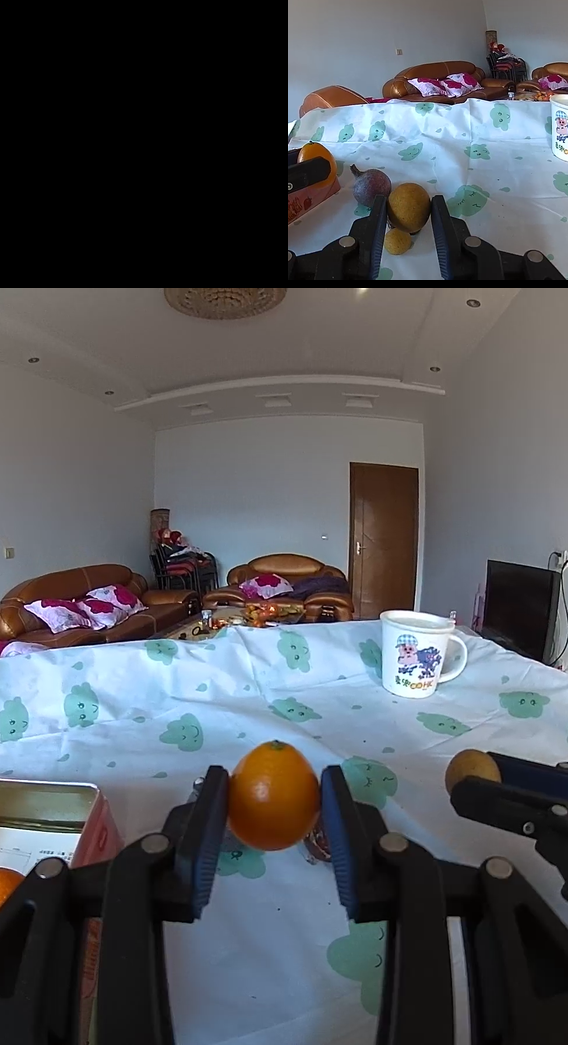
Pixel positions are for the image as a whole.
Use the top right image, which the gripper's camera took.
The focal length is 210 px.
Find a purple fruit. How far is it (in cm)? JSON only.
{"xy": [371, 187], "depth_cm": 23.6}
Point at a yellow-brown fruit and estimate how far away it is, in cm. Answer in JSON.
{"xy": [409, 208], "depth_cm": 11.0}
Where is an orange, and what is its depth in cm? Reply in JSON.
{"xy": [313, 153], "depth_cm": 15.8}
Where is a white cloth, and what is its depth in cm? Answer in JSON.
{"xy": [524, 203], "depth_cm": 21.2}
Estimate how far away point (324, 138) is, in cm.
53.7
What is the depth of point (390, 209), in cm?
11.3
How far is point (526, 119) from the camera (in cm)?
37.6
